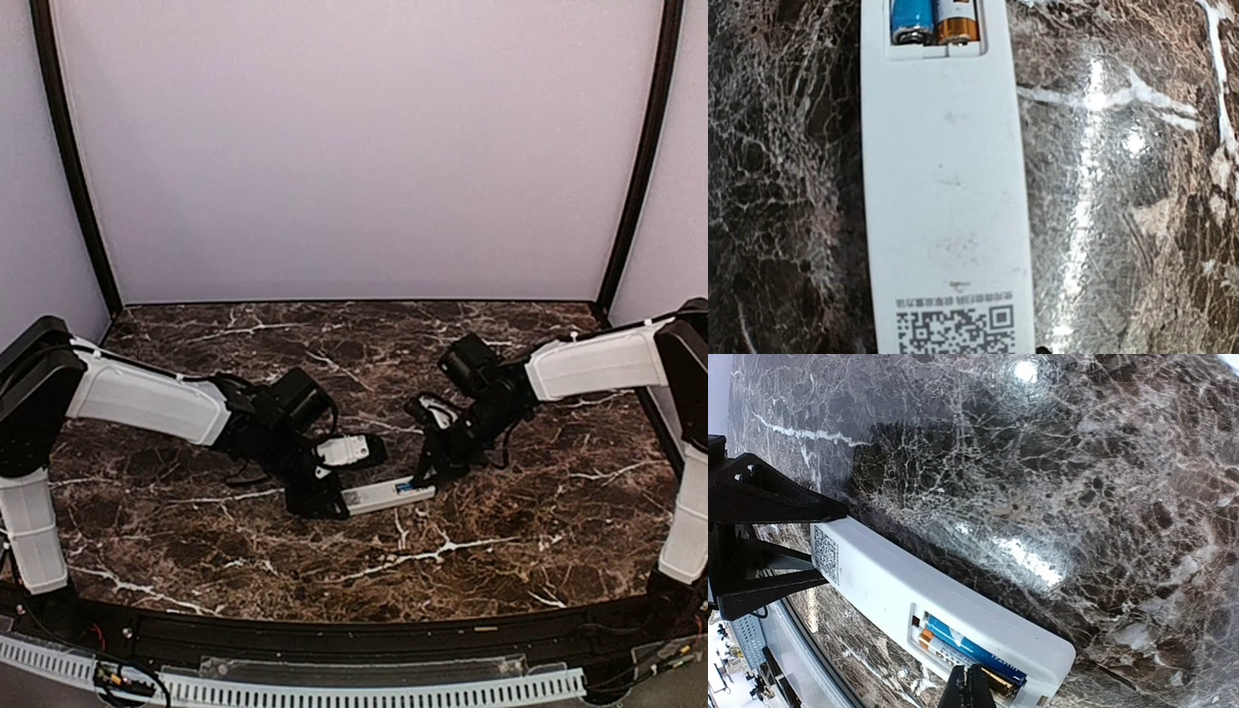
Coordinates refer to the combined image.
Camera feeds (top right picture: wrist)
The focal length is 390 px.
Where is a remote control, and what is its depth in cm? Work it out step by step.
Pixel: (944, 204)
Edge pixels: (864, 162), (1023, 152)
Apparent span = √((1023 - 864)² + (162 - 152)²) = 159 px
Physical span ≈ 3.4 cm
Depth = focal length × physical span / apparent span = 390 × 3.4 / 159 = 8.3 cm
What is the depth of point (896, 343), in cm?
7.7
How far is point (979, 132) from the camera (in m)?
0.08
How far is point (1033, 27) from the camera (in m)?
0.11
